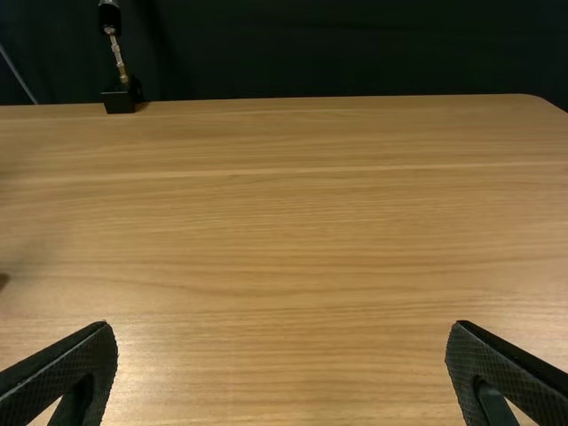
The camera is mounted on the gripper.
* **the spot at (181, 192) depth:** 382 mm
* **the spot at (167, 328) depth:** 250 mm
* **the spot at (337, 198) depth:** 370 mm
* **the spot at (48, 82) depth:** 631 mm
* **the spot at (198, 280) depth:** 285 mm
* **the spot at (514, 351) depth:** 71 mm
